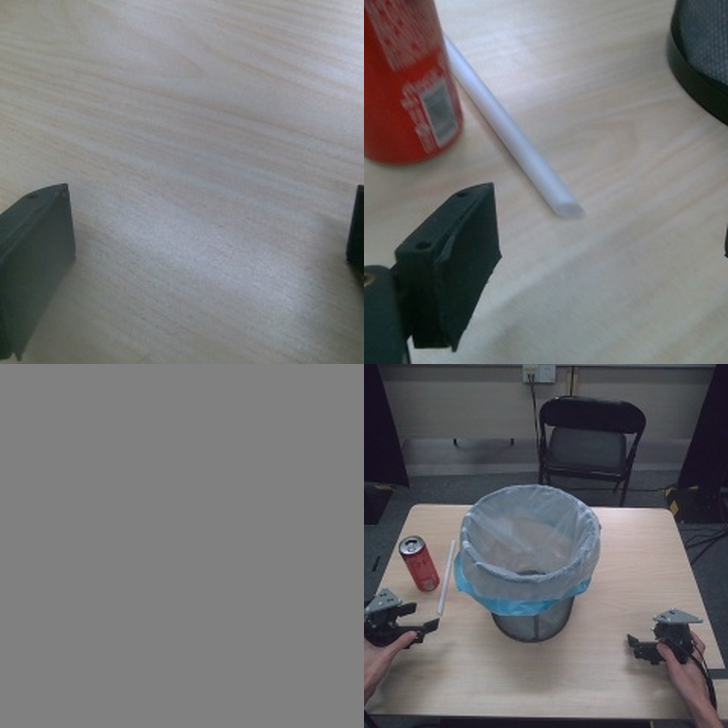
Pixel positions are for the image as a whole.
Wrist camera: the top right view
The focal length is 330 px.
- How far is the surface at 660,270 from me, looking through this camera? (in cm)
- I'd say 14.6 cm.
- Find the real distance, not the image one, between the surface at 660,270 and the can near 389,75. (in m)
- Looks like 0.141 m.
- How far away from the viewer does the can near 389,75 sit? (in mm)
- Roughly 135 mm.
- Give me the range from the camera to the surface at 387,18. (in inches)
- Its depth is about 4.8 in.
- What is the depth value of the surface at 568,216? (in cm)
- 16.2 cm.
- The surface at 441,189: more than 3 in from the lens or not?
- Yep
